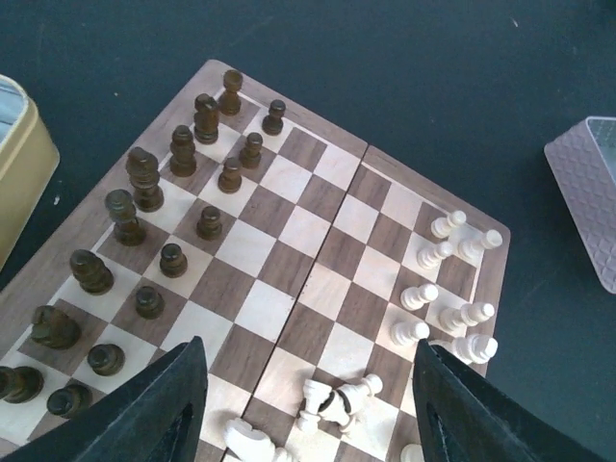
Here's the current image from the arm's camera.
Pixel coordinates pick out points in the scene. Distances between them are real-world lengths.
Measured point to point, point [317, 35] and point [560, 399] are 15.5 inches apart.
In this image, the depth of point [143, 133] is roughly 10.0 inches.
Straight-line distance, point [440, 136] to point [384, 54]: 4.2 inches.
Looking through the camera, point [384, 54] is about 15.6 inches away.
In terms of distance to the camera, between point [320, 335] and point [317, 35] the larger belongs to point [317, 35].
